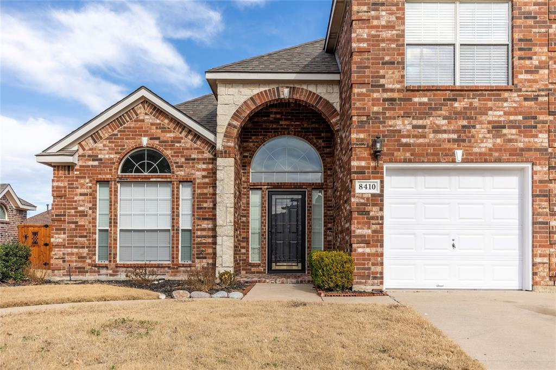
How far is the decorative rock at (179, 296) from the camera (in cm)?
810.2
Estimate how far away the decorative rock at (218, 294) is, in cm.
819.1
